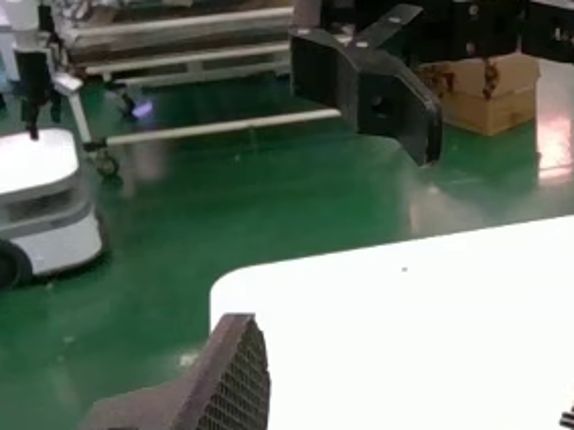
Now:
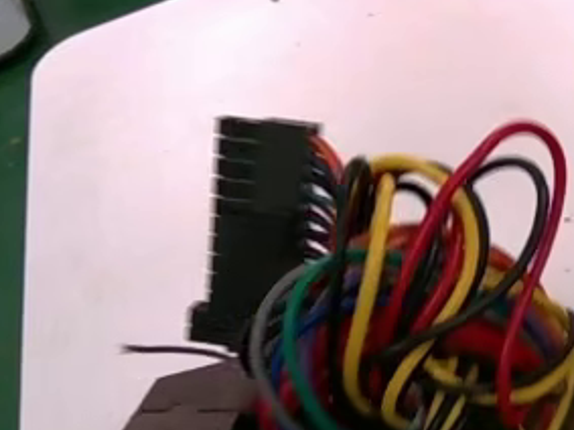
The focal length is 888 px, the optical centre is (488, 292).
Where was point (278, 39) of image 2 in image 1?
[407, 297]
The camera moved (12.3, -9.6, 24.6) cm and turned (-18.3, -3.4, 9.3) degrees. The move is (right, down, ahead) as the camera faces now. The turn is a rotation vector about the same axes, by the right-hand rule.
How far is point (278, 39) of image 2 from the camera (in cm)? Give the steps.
Match in image 1: (407, 297)
Lens distortion: small
With the camera's turn undone = (407, 297) rotated by (18.3, 3.4, -9.3) degrees = (436, 15)
Disparity in x = 436 − 278 = 158 px
Pixels from centre = 436 − 488 = -52 px
Depth = (focal length × move right − pixels from centre × move ahead) ÷ disparity = (888 × 12.3 − (-52) × 24.6) ÷ 158 = (10922.4 − (-1279.2)) ÷ 158 = 12201.6 ÷ 158 = 77.2 cm
